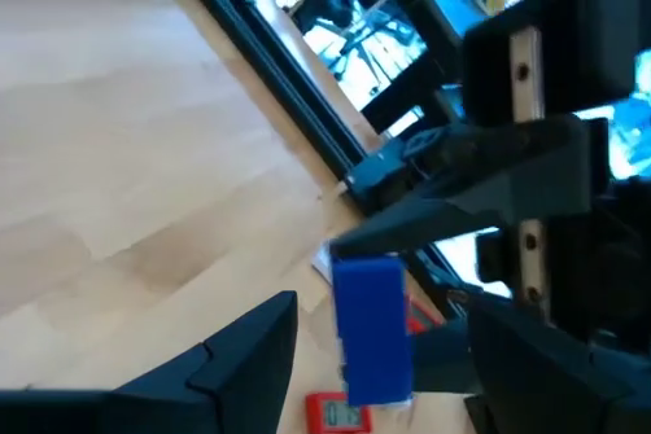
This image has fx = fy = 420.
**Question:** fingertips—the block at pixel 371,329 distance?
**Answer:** 0.2 inches.

